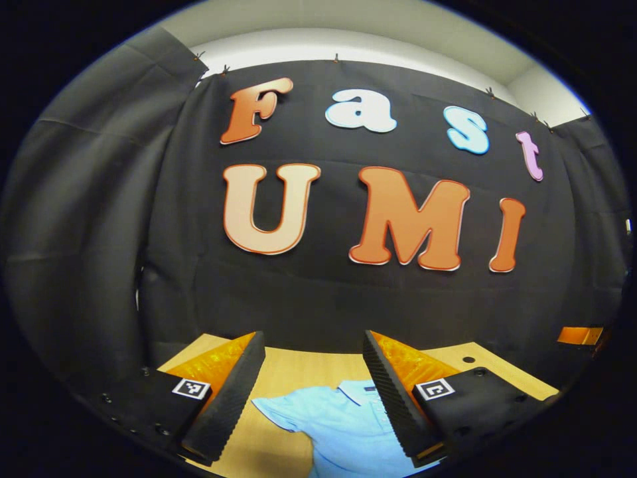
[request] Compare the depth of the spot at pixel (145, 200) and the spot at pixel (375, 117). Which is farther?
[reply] spot at pixel (375, 117)
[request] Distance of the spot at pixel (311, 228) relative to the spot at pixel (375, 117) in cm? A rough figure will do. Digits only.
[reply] 48
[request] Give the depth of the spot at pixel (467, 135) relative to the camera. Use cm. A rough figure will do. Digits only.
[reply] 56
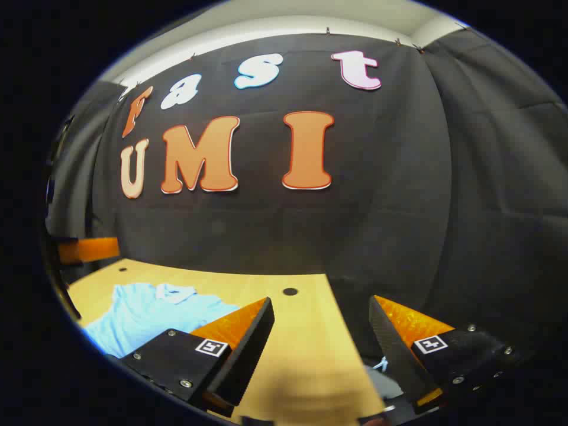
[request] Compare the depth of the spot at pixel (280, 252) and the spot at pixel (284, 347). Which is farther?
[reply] spot at pixel (280, 252)
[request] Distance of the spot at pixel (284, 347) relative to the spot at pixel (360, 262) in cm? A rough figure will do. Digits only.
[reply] 45
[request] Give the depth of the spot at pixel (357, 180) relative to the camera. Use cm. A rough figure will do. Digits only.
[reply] 61
